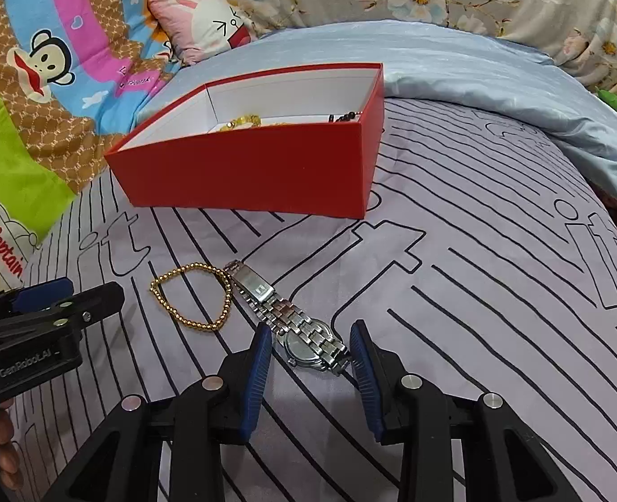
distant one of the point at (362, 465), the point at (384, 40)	The point at (384, 40).
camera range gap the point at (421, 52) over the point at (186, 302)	28.2 cm.
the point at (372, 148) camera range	17.9 cm.
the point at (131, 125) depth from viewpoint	40.9 cm.
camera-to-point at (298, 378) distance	11.8 cm.
